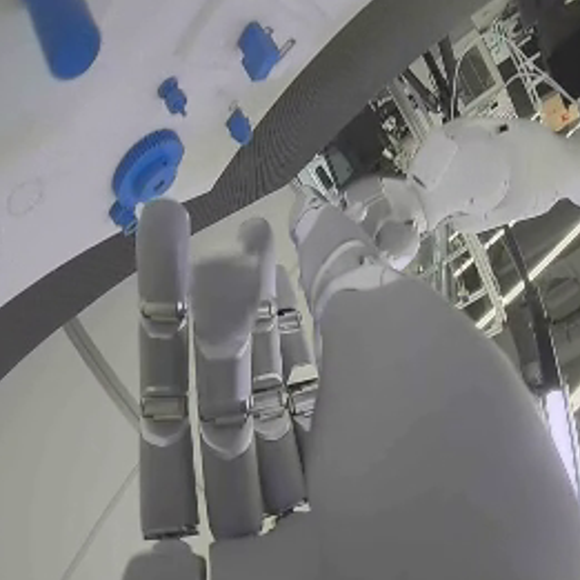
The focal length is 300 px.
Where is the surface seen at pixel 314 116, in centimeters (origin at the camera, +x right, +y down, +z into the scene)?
(3.3, -23.9, 49.1)

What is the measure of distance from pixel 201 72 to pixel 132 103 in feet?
0.172

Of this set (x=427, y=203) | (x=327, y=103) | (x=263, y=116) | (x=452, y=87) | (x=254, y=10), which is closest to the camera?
(x=254, y=10)

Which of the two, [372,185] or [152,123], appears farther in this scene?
[372,185]

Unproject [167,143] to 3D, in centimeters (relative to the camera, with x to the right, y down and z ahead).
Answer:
(-9.7, -9.0, 22.1)

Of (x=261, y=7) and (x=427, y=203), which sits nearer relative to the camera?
(x=261, y=7)

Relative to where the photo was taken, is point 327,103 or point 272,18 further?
point 327,103

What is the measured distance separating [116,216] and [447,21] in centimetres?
56.8

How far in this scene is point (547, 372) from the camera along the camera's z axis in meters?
0.518

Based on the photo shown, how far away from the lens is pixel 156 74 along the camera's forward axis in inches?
6.51

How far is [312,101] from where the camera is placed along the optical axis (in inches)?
16.41

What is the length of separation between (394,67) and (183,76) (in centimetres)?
48.5

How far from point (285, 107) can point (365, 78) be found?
0.657 feet

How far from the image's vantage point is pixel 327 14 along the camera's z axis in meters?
0.223

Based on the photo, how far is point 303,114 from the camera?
443 mm

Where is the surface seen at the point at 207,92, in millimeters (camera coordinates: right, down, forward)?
(-70, -124, 222)

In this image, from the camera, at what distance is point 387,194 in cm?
29.3

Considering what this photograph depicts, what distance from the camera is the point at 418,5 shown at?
1.028 feet

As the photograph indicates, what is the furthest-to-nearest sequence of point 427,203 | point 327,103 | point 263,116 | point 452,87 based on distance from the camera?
1. point 452,87
2. point 327,103
3. point 263,116
4. point 427,203

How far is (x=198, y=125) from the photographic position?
0.836 ft

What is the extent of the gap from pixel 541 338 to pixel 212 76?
2.608ft

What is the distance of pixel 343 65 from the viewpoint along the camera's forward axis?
371 mm

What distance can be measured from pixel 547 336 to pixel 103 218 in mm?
859
